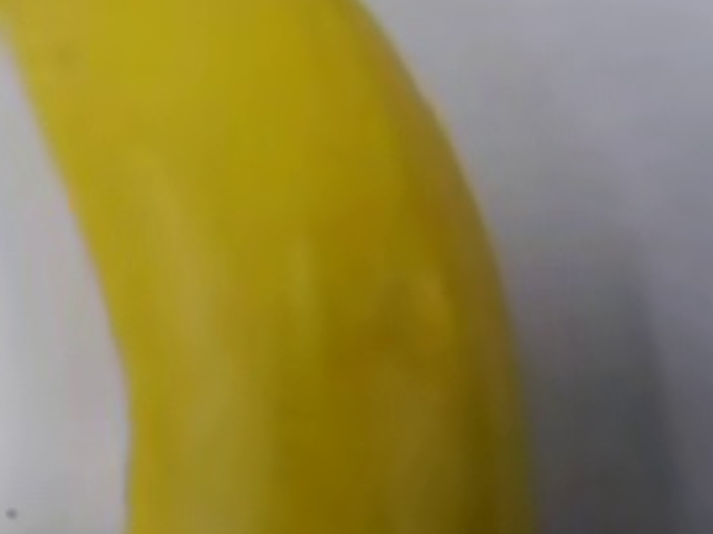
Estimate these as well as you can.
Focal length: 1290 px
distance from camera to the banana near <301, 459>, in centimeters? about 8.9 cm
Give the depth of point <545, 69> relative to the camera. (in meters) about 0.133 m
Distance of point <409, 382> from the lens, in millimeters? about 91 mm
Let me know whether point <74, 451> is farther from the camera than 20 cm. no
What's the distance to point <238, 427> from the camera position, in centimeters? about 8.9 cm
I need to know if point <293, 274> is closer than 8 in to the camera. yes
